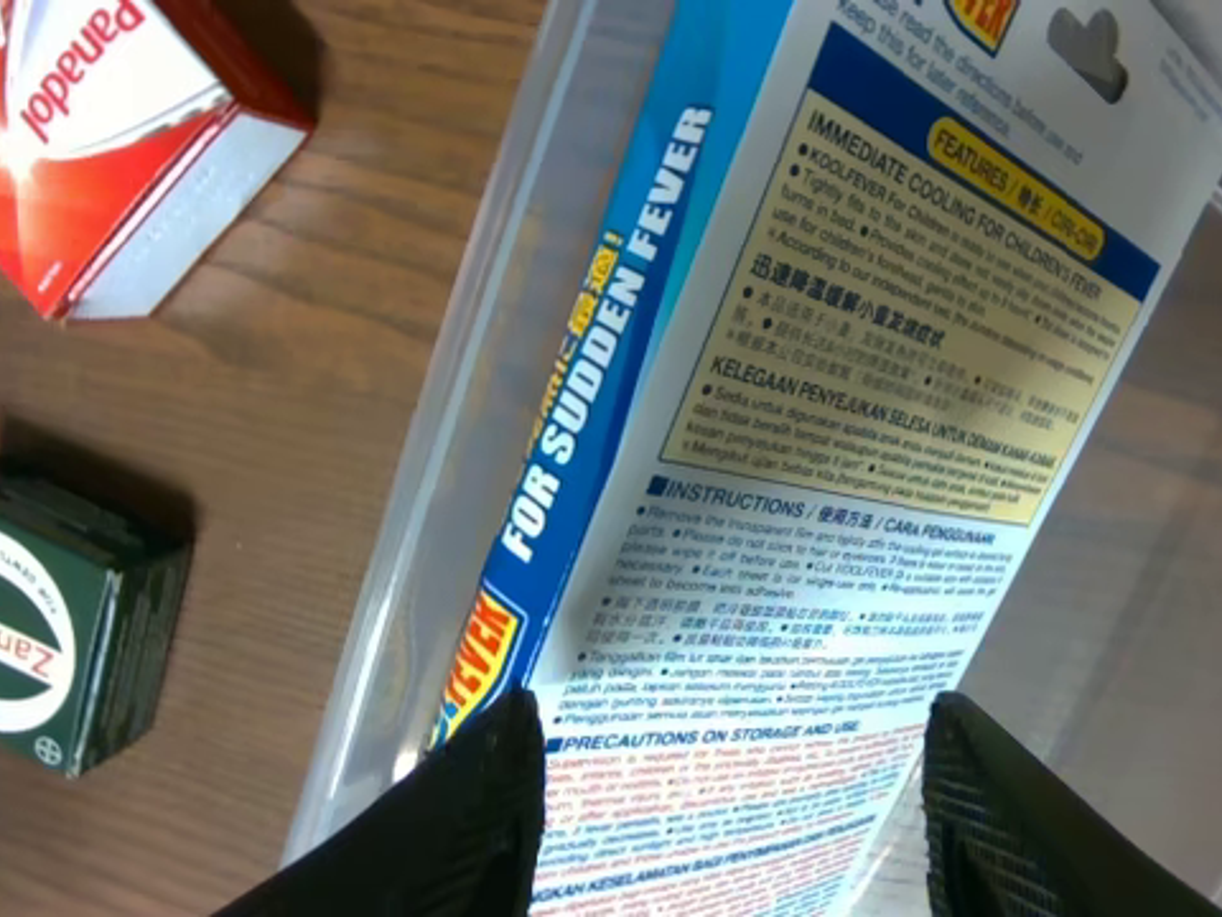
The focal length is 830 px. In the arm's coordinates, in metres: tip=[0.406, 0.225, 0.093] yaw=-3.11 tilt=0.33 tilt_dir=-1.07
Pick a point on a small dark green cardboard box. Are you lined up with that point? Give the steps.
Small dark green cardboard box: at (54, 574)
Where the gripper would land: (801, 542)
Offset right in the image ≈ -0.180 m
Offset up in the image ≈ -0.009 m
Image right, in the arm's axes = (cos(yaw), sin(yaw)) = (cos(-3.11), sin(-3.11)) = (-1.000, -0.032)
Image up, in the arm's axes = (-sin(yaw), cos(yaw)) = (0.032, -1.000)
Move = offset right × image right + offset up × image up = -0.180 × (-1.000, -0.032) + (-0.009) × (0.032, -1.000) = (0.180, 0.015) m
Target = tip + move = (0.406, 0.225) + (0.180, 0.015) = (0.586, 0.240) m
Distance to move = √(0.180² + 0.015²) = 0.181 m
Lined up (within 0.02 m)? 0.181 ≥ 0.02, so no
